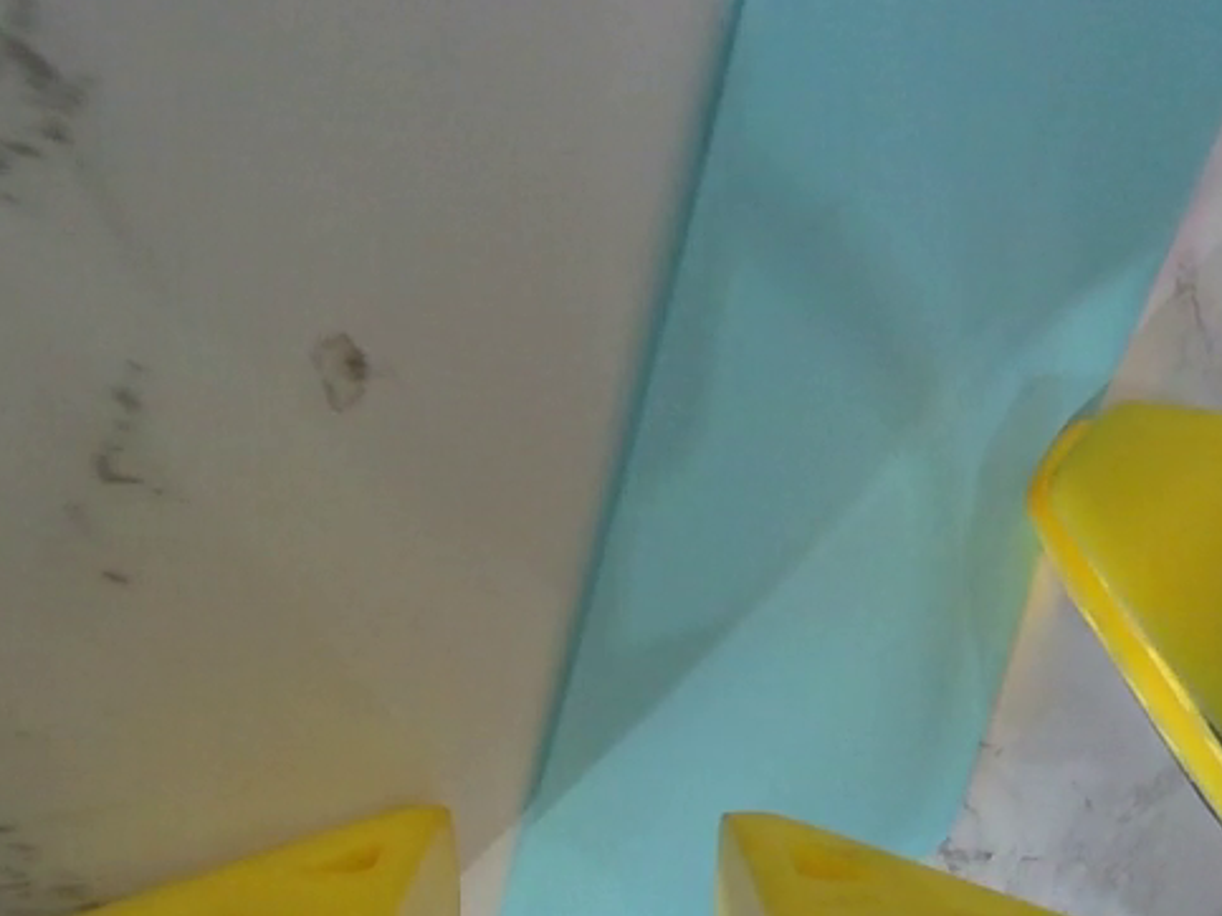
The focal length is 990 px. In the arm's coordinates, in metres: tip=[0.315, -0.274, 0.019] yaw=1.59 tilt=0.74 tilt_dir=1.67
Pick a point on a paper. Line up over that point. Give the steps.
Paper: at (962, 140)
Where the gripper would land: (538, 819)
Gap right in the image ≈ 0.059 m
Gap up in the image ≈ 0.062 m
Image right, in the arm's axes = (cos(yaw), sin(yaw)) = (cos(1.59), sin(1.59)) = (-0.019, 1.000)
Image up, in the arm's axes = (-sin(yaw), cos(yaw)) = (-1.000, -0.019)
Move = gap right × image right + gap up × image up = 0.059 × (-0.019, 1.000) + 0.062 × (-1.000, -0.019) = (-0.063, 0.058) m
New position = tip + move = (0.315, -0.274) + (-0.063, 0.058) = (0.252, -0.216) m
Distance to move = √((-0.063)² + 0.058²) = 0.086 m
Lined up before the move (within 0.02 m)? 0.086 ≥ 0.02, so no
